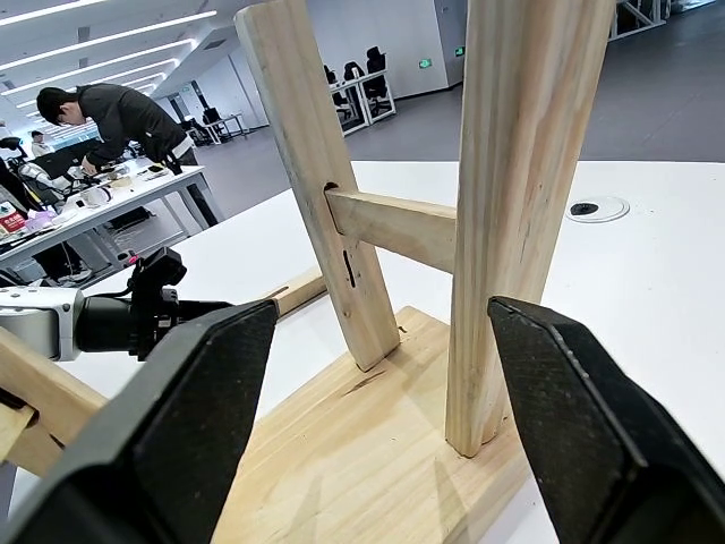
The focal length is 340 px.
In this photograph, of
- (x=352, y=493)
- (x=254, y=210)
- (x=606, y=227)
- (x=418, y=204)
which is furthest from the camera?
(x=254, y=210)

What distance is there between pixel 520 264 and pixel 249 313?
0.08m

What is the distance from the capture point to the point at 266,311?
0.316 feet

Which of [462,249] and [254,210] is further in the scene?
[254,210]

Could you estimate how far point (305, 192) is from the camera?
18.5 cm

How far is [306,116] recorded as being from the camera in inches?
6.55

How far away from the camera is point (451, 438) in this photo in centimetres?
17.6

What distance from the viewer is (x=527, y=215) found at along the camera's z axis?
10.3cm

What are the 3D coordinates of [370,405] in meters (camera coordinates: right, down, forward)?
(-0.004, 0.074, 0.218)

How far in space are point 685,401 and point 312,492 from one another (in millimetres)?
207

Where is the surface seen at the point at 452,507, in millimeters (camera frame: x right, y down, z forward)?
(34, 100, 158)

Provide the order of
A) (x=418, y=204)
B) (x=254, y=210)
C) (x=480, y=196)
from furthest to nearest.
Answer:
1. (x=254, y=210)
2. (x=418, y=204)
3. (x=480, y=196)

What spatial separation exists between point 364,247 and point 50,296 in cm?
29.0

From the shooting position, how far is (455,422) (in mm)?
166

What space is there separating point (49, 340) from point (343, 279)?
271mm

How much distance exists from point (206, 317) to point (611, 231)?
361 mm

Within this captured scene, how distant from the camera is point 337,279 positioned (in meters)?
0.21

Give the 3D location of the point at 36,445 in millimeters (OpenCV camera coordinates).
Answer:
(-155, 72, 155)

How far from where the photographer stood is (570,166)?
10.3 centimetres

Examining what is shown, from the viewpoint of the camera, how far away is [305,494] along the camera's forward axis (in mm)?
184

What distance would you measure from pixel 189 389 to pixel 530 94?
9.7 cm

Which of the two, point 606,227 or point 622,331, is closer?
point 622,331

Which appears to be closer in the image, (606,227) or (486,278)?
(486,278)
